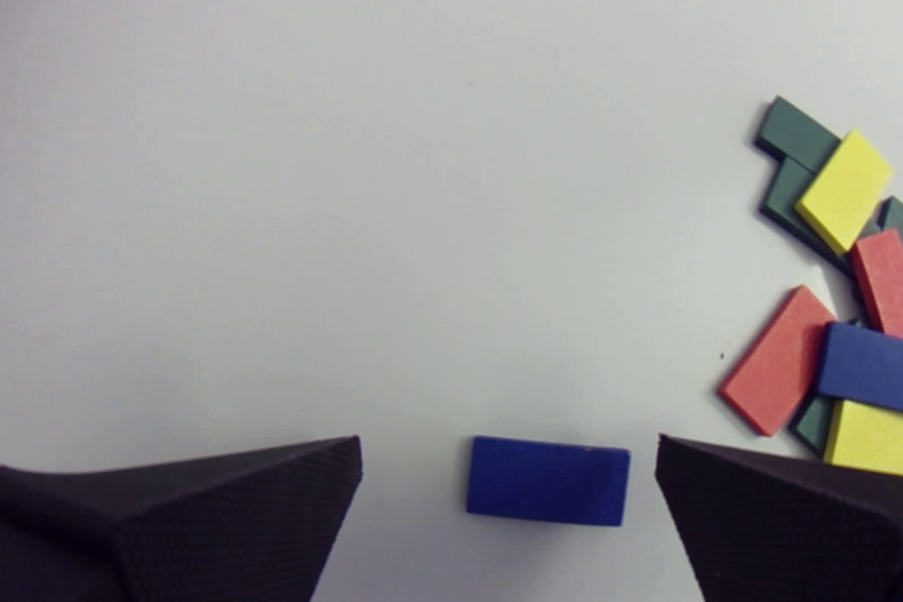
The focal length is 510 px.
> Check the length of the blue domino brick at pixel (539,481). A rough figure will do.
~4 cm
